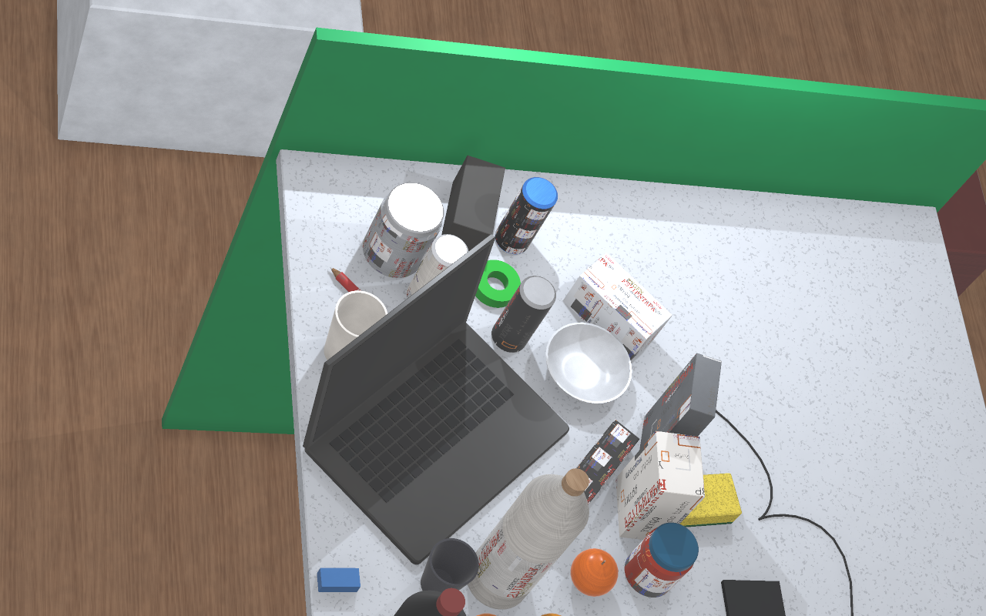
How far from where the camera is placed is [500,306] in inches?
115.38

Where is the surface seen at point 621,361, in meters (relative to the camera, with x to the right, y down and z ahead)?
(0.184, 0.077, 2.926)

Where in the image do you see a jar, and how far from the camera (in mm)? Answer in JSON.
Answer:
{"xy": [661, 560], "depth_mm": 2690}

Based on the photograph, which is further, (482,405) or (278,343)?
(278,343)

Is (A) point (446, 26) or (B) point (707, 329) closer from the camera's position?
(B) point (707, 329)

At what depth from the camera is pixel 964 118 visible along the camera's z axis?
3075 millimetres

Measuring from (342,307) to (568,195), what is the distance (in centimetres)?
48.0

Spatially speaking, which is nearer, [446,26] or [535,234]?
[535,234]

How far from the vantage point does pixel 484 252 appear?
2737mm

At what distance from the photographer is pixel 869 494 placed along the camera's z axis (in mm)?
2972

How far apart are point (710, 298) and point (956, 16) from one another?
210.0 centimetres

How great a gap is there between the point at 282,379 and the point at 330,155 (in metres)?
0.71

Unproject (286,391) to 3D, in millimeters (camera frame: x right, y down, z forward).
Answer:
(-364, 148, 3617)

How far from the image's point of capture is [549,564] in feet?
8.46

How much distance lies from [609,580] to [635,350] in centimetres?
37.4

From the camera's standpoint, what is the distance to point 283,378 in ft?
11.72

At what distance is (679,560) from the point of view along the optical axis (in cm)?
269.7

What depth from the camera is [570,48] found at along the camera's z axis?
4454 millimetres
